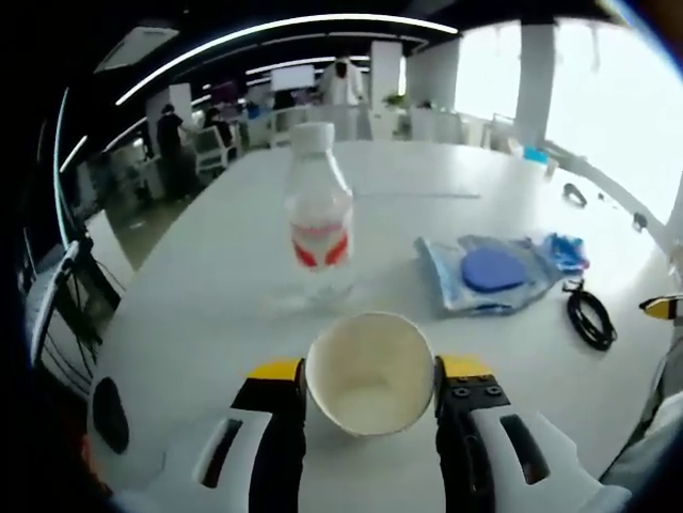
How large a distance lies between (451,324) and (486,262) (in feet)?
0.368

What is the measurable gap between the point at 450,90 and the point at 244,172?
454.2 cm

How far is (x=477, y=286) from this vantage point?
246mm

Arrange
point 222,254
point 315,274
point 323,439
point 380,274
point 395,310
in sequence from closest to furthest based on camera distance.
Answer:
point 323,439 < point 315,274 < point 395,310 < point 380,274 < point 222,254

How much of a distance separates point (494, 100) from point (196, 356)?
3916 mm

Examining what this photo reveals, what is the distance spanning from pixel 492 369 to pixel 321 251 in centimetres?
19.5

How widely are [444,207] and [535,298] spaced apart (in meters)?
0.246

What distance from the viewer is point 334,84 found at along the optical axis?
6.102ft

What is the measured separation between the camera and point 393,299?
24.7 cm

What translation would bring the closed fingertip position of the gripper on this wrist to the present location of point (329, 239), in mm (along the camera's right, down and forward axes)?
(-24, -68, 52)

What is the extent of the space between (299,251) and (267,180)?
18.23 inches

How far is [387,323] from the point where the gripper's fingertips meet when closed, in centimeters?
2.3

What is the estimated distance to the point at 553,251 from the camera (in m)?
0.279

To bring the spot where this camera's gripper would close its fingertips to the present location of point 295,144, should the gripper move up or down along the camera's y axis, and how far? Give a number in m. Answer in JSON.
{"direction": "up", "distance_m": 0.132}

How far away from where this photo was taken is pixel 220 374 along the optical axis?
0.559ft

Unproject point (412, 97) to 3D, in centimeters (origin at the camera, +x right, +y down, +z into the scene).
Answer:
(130.8, -434.1, 473.8)

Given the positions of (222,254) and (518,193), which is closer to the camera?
(222,254)

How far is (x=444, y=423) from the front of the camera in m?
0.066

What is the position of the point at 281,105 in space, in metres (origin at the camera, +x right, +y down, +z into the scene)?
(-1.090, -2.092, 2.348)

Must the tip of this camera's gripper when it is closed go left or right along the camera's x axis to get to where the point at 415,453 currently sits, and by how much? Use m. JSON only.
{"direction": "right", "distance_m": 0.044}

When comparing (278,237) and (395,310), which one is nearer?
(395,310)

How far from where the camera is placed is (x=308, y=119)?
1212 mm

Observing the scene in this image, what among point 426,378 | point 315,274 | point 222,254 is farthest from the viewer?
point 222,254

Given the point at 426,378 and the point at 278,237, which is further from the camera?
the point at 278,237

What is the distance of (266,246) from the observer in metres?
0.321

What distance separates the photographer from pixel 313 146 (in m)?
0.140

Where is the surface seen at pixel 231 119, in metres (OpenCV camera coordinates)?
(-1.874, -2.032, 2.336)
